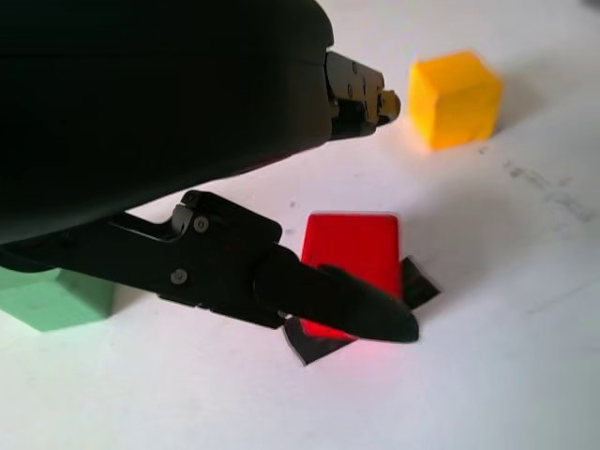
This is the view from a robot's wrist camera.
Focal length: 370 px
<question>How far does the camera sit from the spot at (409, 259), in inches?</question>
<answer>8.2 inches</answer>
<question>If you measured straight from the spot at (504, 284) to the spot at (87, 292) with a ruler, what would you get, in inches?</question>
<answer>8.7 inches</answer>
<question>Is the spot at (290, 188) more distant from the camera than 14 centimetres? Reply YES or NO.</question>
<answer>YES</answer>
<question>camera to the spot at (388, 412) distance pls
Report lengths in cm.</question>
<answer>16.7 centimetres</answer>
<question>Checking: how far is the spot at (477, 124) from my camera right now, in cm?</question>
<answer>23.3 centimetres</answer>
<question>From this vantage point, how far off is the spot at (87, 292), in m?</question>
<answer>0.196 metres</answer>
